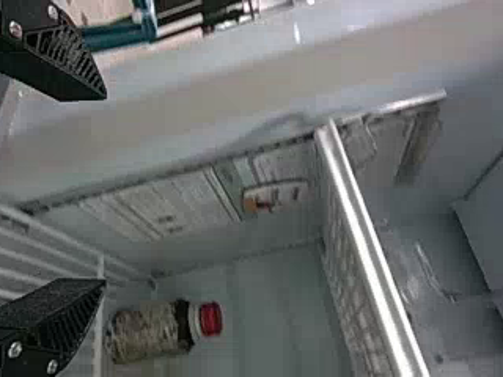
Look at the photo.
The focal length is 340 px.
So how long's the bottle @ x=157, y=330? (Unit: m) 0.132 m.
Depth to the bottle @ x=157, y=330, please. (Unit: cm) 36.9 cm.
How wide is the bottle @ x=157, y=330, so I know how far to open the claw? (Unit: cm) 5.6 cm.
